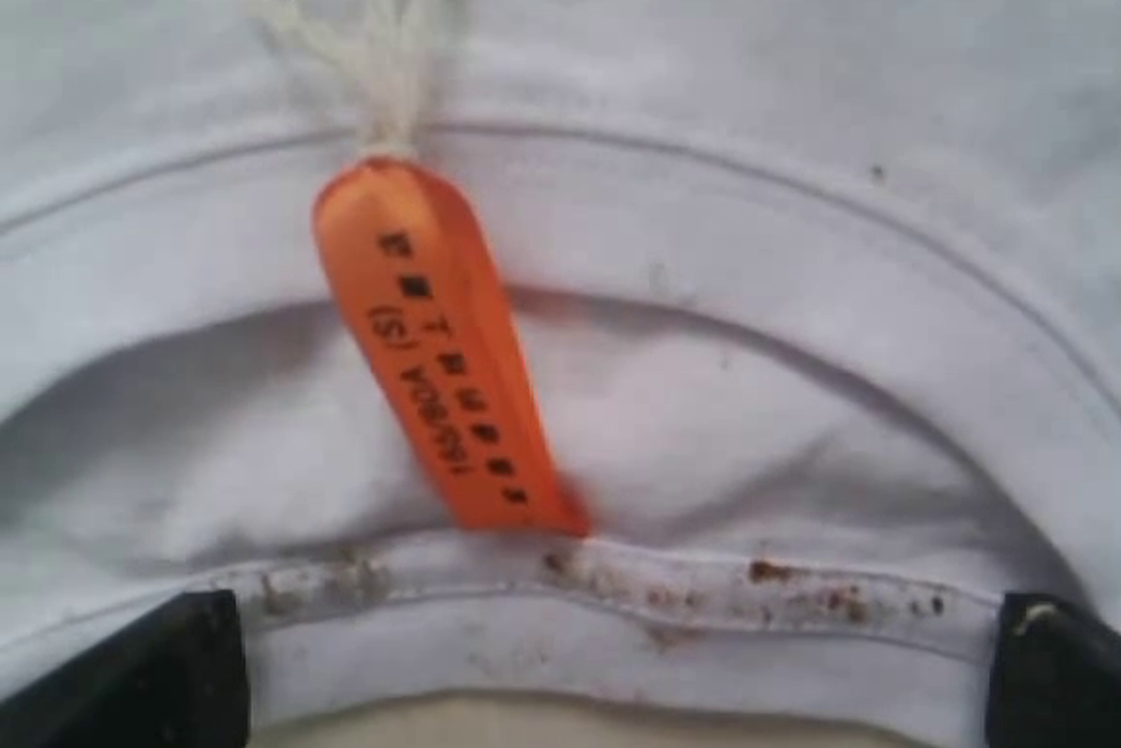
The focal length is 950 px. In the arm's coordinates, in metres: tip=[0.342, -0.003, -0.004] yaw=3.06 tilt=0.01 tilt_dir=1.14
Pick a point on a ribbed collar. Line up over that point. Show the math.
Ribbed collar: pixel (660, 615)
Spot straight below the gripper: (627, 615)
Gap right in the image ≈ 0.005 m
Gap up in the image ≈ 0.000 m
Image right, in the arm's axes = (cos(yaw), sin(yaw)) = (cos(3.06), sin(3.06)) = (-0.997, 0.082)
Image up, in the arm's axes = (-sin(yaw), cos(yaw)) = (-0.082, -0.997)
Move = gap right × image right + gap up × image up = 0.005 × (-0.997, 0.082) + 0.000 × (-0.082, -0.997) = (-0.005, 0.000) m
Goal = tip + move = (0.342, -0.003) + (-0.005, 0.000) = (0.337, -0.003) m
Distance to move = √((-0.005)² + 0.000²) = 0.005 m
Lined up already (within 0.02 m)? 0.005 < 0.02, so yes
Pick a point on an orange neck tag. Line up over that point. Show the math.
Orange neck tag: pixel (443, 354)
Spot straight below the gripper: (627, 615)
Gap right in the image ≈ -0.020 m
Gap up in the image ≈ 0.039 m
Image right, in the arm's axes = (cos(yaw), sin(yaw)) = (cos(3.06), sin(3.06)) = (-0.997, 0.082)
Image up, in the arm's axes = (-sin(yaw), cos(yaw)) = (-0.082, -0.997)
Move = gap right × image right + gap up × image up = -0.020 × (-0.997, 0.082) + 0.039 × (-0.082, -0.997) = (0.017, -0.041) m
Goal = tip + move = (0.342, -0.003) + (0.017, -0.041) = (0.359, -0.044) m
Distance to move = √(0.017² + (-0.041)²) = 0.044 m
Lined up already (within 0.02 m)? 0.044 ≥ 0.02, so no
